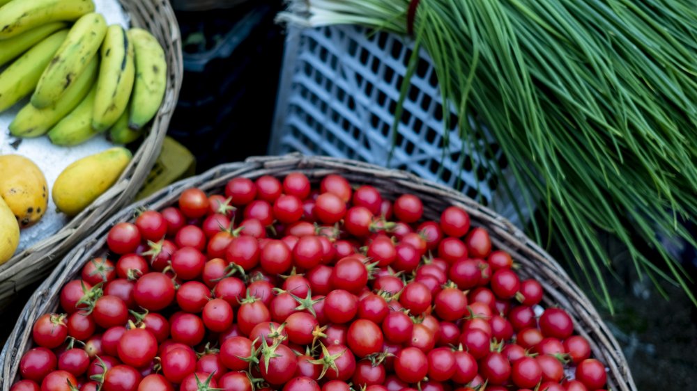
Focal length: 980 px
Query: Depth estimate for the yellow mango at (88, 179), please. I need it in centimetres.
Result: The camera is 98.2 centimetres from the yellow mango at (88, 179).
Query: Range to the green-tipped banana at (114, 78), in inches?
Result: The depth is 40.2 inches.
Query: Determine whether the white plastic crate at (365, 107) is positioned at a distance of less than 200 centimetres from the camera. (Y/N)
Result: Y
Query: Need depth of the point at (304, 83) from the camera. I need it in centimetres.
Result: Roughly 125.4 centimetres.
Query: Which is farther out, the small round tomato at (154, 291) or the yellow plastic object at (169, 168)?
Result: The yellow plastic object lies farther out.
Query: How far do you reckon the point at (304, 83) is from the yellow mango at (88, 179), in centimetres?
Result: Roughly 36.3 centimetres in a straight line.
